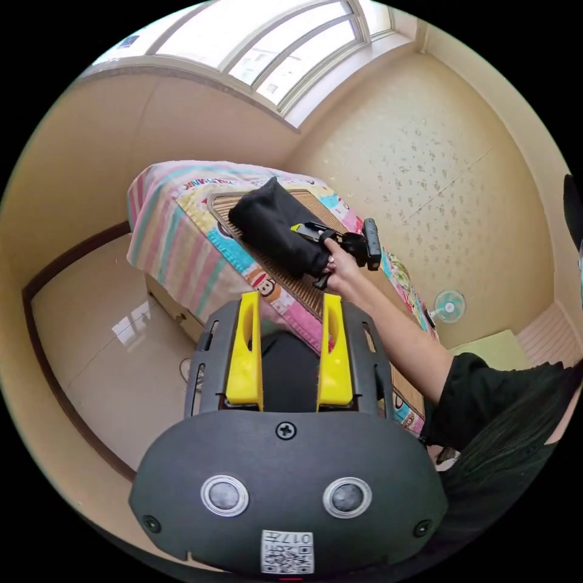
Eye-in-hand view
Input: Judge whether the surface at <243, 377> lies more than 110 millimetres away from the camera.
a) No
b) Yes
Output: a)
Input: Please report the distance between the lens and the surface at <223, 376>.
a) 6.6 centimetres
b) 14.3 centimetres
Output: a)
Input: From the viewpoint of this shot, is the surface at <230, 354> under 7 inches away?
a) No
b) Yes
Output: b)
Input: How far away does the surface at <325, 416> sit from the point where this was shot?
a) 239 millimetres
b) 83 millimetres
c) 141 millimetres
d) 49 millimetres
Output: d)
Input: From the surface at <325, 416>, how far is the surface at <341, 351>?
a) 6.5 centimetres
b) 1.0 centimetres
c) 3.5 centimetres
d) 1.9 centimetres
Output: c)
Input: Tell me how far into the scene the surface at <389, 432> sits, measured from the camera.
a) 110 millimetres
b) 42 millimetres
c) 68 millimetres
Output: b)
